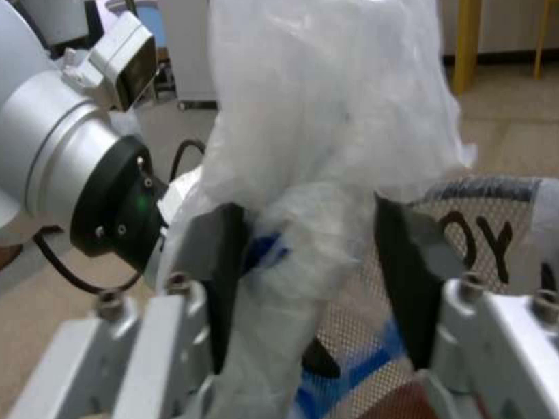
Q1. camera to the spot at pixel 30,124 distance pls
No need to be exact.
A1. 0.2 m.

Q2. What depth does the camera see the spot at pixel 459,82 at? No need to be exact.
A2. 1.6 m.

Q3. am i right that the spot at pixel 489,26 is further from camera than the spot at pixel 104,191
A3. Yes.

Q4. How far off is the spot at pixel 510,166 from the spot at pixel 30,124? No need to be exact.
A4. 1.2 m.

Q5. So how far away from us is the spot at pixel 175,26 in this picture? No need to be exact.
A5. 2.3 m.

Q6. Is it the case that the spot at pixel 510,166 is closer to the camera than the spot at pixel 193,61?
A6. Yes.

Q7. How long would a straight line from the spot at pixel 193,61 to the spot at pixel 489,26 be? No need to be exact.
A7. 1.8 m.

